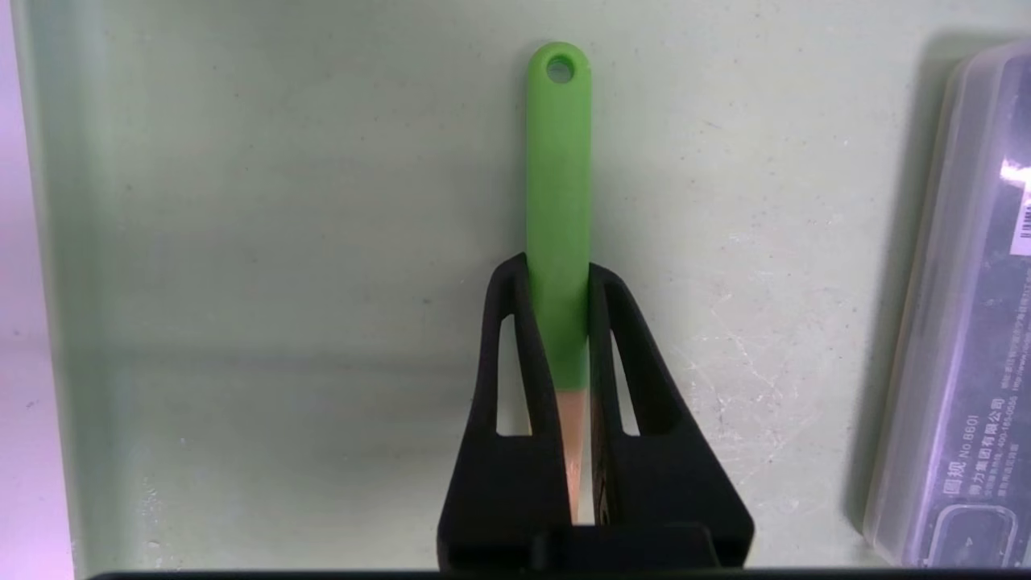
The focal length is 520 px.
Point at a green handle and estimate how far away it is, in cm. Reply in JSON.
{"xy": [556, 160], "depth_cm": 11.1}
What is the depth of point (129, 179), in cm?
12.2
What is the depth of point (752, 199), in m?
0.125
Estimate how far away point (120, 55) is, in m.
0.117
